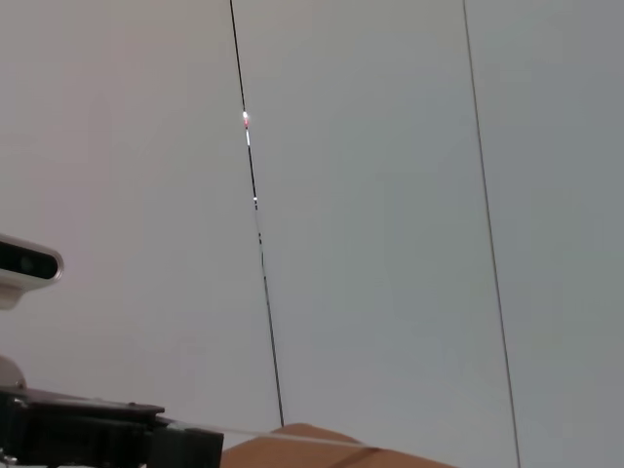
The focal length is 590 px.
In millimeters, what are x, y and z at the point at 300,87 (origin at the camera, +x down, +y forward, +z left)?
(-240, 958, 29)

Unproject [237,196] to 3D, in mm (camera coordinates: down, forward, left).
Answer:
(-68, 1033, 142)

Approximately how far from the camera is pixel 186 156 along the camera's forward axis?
98.6 cm

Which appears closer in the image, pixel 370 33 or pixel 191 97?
pixel 370 33

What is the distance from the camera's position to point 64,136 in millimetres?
877

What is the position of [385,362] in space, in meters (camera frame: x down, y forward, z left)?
(0.180, 0.840, -0.095)

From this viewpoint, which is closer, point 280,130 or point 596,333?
point 596,333

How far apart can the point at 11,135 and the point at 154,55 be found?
0.26 m

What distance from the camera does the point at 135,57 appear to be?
95.4 cm

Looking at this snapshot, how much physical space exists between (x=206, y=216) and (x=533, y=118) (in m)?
0.55

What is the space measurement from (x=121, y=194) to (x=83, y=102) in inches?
5.78

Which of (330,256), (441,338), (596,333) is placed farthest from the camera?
(330,256)

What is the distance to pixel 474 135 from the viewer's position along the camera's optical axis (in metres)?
0.71

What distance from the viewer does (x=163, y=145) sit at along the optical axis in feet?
3.16

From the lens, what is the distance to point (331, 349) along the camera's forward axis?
0.93 metres

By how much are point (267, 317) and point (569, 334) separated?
0.55 meters

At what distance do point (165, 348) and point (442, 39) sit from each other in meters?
0.61

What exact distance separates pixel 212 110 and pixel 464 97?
470 millimetres

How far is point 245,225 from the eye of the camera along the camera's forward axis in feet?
3.40

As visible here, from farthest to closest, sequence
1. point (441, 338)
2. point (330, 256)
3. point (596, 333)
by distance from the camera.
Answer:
point (330, 256) → point (441, 338) → point (596, 333)

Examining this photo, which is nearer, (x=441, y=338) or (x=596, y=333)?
(x=596, y=333)

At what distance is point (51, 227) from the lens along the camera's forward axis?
0.85m

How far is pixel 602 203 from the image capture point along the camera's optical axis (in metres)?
0.60
